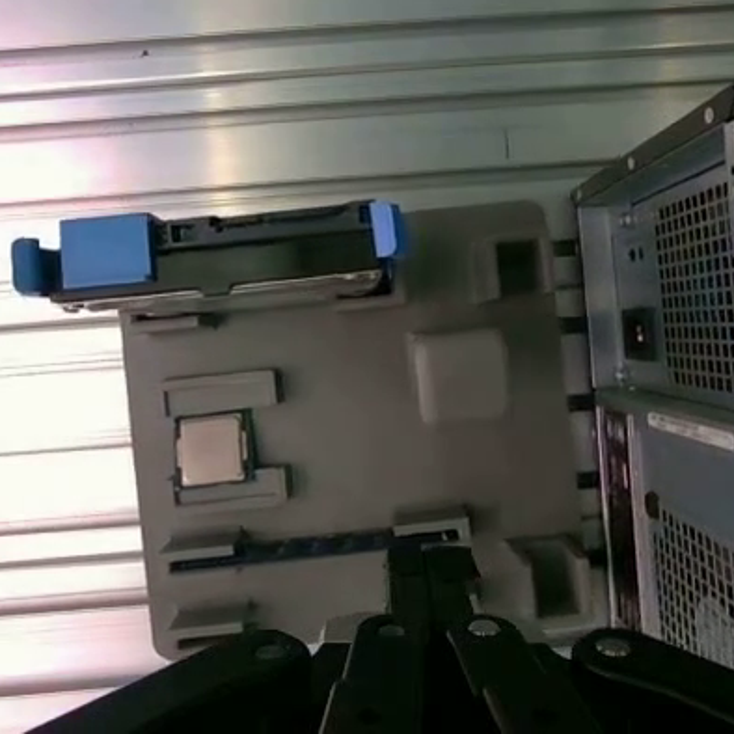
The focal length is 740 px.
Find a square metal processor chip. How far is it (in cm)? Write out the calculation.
Pixel: (209, 444)
Edges: (176, 453), (246, 448)
Size in pixels = √((246 - 176)² + (453 - 448)²) = 70 px
True size ≈ 3.4 cm
Depth = focal length · true size / size in pixels = 740 · 3.4 / 70 = 35.9 cm
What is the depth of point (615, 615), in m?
0.360
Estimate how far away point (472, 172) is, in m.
0.383
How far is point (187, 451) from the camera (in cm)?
35.6
